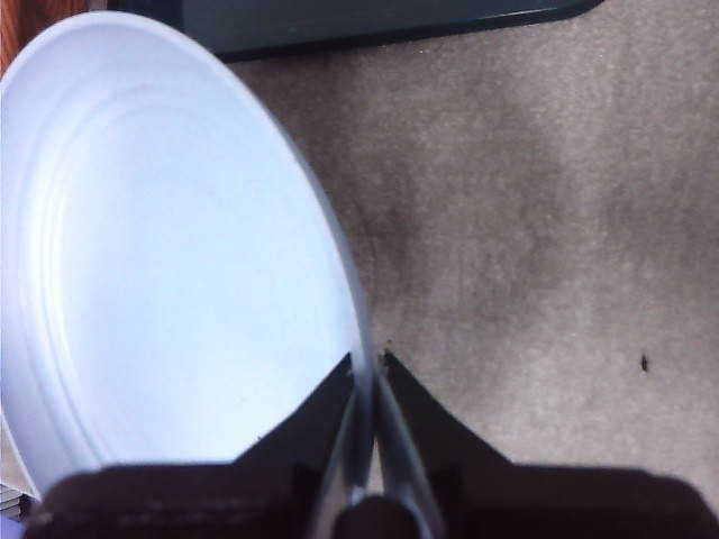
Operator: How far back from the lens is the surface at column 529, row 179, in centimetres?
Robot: 19.2
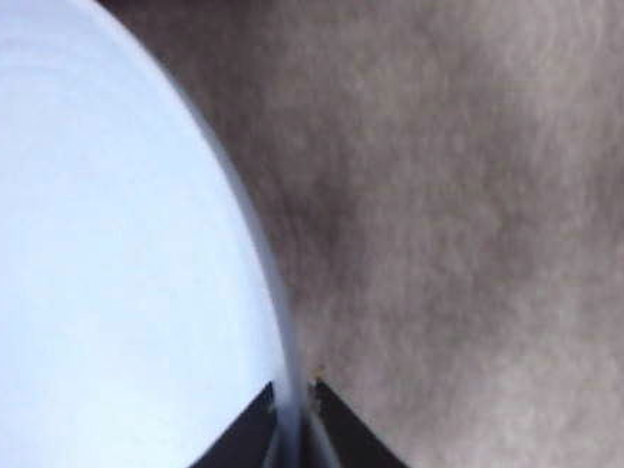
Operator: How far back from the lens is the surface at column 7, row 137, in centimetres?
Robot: 18.0
